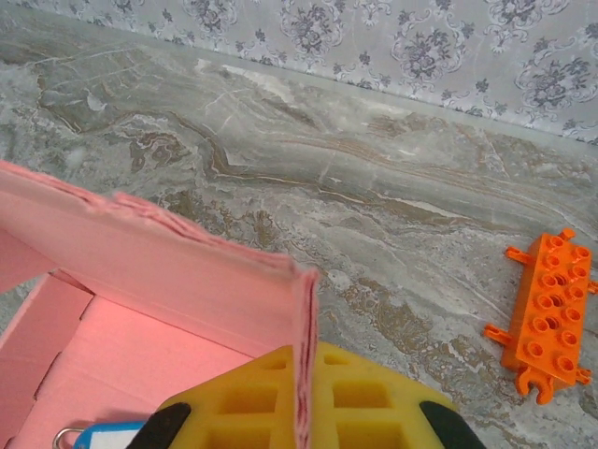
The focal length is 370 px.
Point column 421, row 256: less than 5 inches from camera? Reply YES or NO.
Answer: NO
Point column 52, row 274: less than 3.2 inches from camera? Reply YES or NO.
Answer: NO
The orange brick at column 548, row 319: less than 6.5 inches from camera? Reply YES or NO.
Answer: NO
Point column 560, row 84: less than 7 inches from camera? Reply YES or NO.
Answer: NO
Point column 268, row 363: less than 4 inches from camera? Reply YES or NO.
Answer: YES
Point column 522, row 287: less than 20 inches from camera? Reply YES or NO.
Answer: YES
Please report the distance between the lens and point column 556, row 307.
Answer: 8.7 inches
